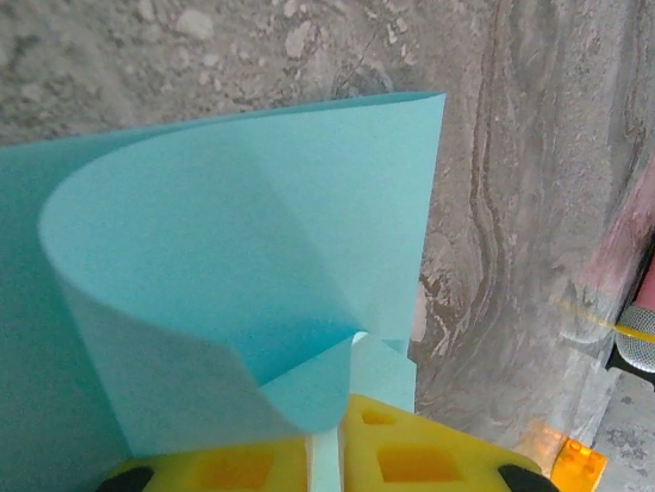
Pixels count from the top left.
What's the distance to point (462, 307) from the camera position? About 137 mm
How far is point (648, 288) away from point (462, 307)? About 334 mm
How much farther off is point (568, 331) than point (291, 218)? About 195 mm
